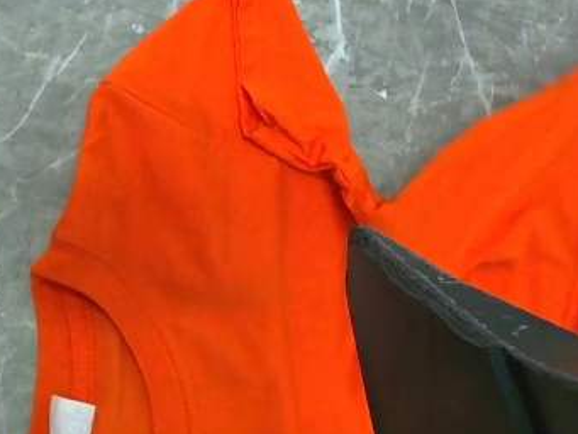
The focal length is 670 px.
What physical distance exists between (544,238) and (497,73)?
13.5 centimetres

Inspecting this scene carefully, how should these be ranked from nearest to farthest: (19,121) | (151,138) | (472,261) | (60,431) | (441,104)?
(60,431) < (19,121) < (151,138) < (472,261) < (441,104)

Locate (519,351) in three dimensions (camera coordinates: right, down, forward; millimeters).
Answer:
(27, 16, 85)

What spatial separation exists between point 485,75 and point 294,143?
0.189 m

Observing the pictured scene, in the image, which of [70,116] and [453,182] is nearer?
[70,116]

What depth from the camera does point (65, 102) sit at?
1.200ft

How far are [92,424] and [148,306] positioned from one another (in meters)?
0.066

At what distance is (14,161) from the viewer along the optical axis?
1.134 feet

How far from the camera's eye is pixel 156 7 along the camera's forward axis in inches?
15.97

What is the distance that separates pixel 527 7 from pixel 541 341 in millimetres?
532

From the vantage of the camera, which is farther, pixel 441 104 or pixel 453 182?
pixel 441 104

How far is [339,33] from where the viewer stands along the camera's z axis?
467 mm

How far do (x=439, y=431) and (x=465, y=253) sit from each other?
352 millimetres

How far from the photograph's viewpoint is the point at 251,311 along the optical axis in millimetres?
386

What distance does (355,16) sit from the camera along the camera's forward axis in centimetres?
47.7

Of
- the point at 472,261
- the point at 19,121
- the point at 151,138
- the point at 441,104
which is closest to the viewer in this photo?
the point at 19,121

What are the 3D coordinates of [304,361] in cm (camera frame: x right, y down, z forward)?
(0.7, 8.3, 39.5)

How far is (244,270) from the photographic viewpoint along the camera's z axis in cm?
38.5

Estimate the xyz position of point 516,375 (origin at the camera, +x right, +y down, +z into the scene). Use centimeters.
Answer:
(2.5, 1.8, 8.0)

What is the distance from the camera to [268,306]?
1.285 feet

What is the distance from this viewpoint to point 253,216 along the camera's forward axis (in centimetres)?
39.4

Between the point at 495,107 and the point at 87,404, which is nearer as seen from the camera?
the point at 87,404

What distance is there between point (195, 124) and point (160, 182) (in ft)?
0.147
